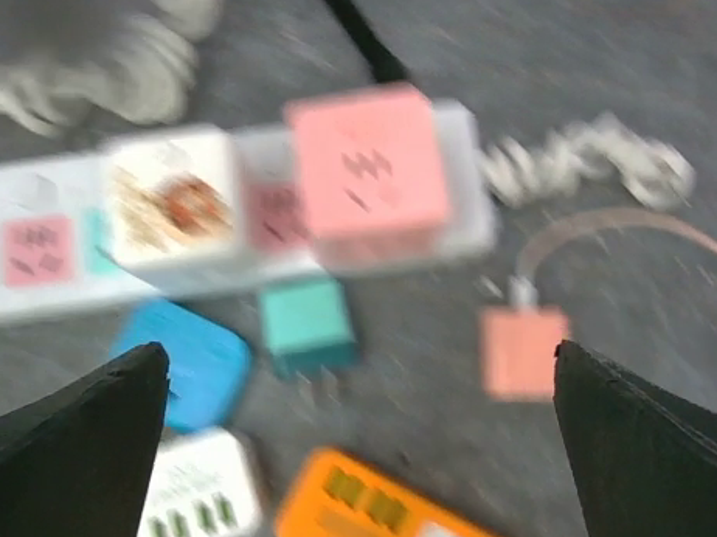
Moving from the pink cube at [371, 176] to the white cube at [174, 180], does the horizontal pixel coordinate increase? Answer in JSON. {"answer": "no"}
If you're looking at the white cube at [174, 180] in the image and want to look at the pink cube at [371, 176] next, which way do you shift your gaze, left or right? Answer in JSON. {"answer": "right"}
